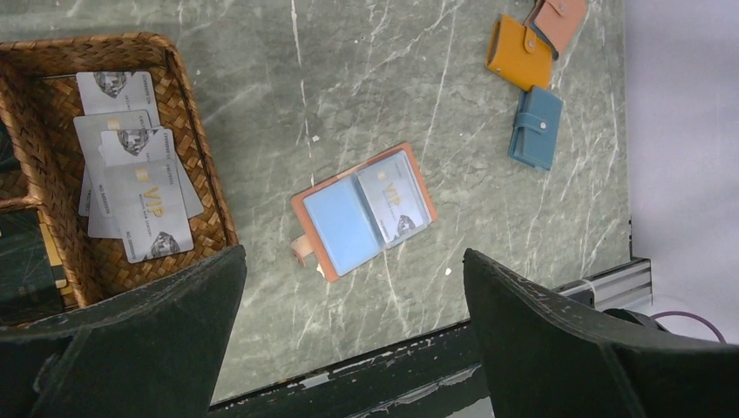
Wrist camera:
Operator: Robot, how far forward along the approach axis is the brown woven basket near column 39, row 63 from your fingertips (inches)?
Robot: 6.9 inches
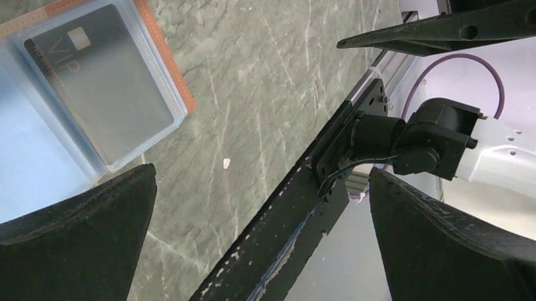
Operator: Robot, how far forward along the approach axis is the grey credit card near column 84, row 53 from your fingertips (inches)?
Robot: 3.3 inches
